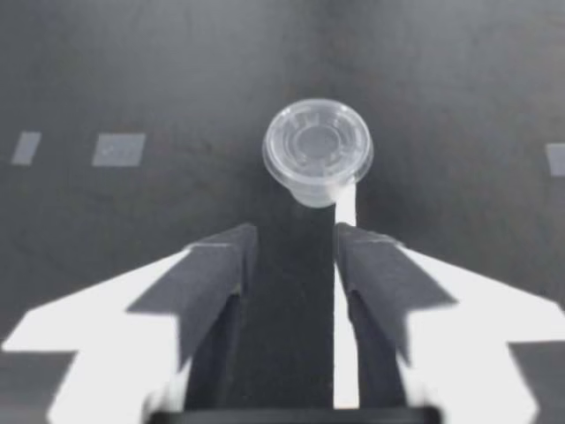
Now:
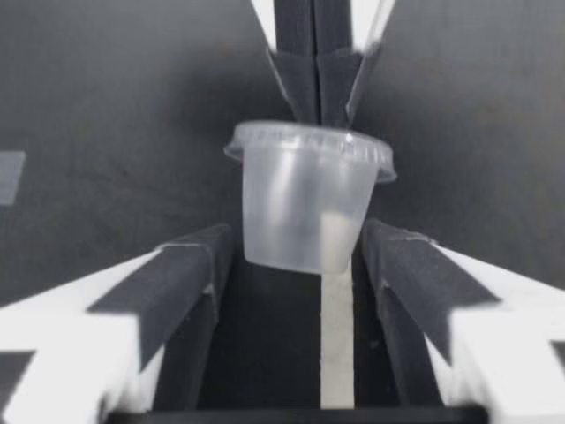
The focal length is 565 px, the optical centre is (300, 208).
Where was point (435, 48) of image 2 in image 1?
[410, 75]
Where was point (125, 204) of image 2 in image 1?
[210, 166]
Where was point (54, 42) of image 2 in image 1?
[161, 69]
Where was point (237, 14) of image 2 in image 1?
[280, 53]
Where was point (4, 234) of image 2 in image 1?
[133, 182]
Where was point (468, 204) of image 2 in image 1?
[428, 169]
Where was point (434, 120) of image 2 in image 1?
[408, 119]
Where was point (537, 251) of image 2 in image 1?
[471, 197]
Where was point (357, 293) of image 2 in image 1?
[356, 219]
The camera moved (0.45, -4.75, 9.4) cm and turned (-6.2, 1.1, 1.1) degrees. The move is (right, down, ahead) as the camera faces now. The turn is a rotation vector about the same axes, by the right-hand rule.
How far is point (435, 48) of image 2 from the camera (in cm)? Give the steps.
Same point in image 1: (410, 75)
Lens distortion: small
Corrected for the turn = (410, 75) rotated by (6.2, -1.1, -1.1) degrees = (399, 7)
Parallax in y = 7 − 48 = -41 px
Pixels from centre = 7 − 208 = -201 px
Depth = (focal length × move down − pixels from centre × move ahead) / parallax = (565 × (-4.75) − (-201) × 9.4) / (-41) = (-2683.75 − (-1889.4)) / (-41) = -794.35 / (-41) = 19.4 cm
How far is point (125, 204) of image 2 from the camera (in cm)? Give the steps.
Same point in image 1: (210, 166)
Lens distortion: small
Corrected for the turn = (210, 166) rotated by (6.2, -1.1, -1.1) degrees = (196, 105)
Parallax in y = 105 − 204 = -99 px
Pixels from centre = 105 − 208 = -103 px
Depth = (focal length × move down − pixels from centre × move ahead) / parallax = (565 × (-4.75) − (-103) × 9.4) / (-99) = (-2683.75 − (-968.2)) / (-99) = -1715.55 / (-99) = 17.3 cm
